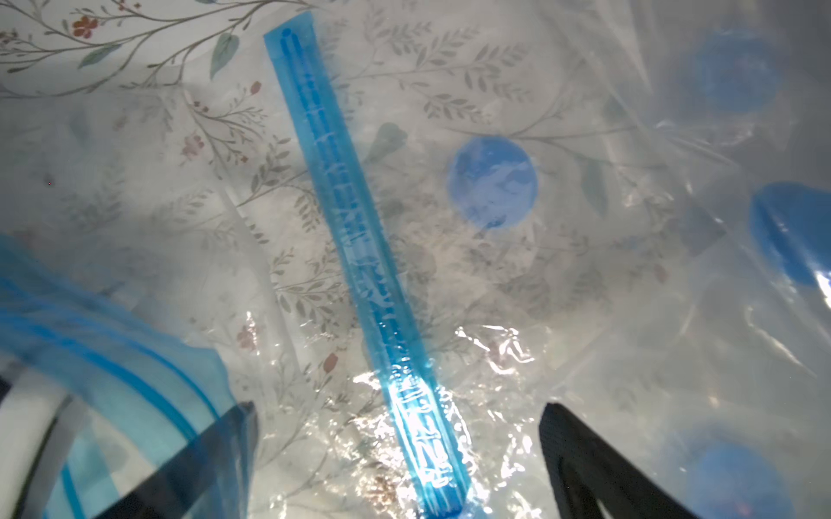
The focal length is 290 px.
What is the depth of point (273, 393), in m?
0.160
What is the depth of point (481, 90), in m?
0.191
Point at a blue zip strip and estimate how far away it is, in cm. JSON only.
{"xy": [355, 242], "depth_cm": 17.4}
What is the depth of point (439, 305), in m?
0.169
